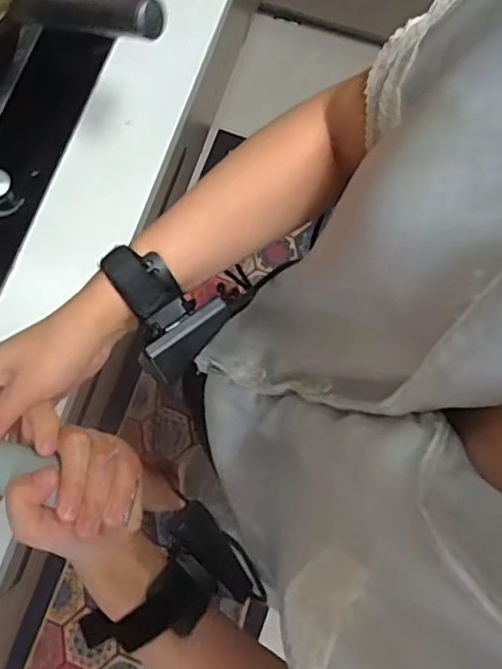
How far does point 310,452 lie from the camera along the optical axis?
33.6 centimetres

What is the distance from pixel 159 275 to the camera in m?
0.386

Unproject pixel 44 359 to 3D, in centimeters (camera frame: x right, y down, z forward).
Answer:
(-13.0, 1.4, 35.8)

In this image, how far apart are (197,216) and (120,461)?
16.4 centimetres

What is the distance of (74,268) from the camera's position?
27.78 inches

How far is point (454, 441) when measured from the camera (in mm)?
257

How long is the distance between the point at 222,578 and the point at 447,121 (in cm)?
33.3

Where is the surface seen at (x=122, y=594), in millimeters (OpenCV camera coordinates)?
(-85, 160, 386)

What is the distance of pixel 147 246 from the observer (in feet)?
1.275

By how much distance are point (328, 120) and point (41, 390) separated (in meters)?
0.254

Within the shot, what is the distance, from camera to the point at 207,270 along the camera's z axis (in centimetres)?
40.2

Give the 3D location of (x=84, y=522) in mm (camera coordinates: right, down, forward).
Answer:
(-102, 109, 358)

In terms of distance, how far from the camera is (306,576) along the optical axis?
28.2cm

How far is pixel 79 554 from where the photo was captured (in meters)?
0.376

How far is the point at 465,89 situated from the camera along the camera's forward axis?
25.6 centimetres
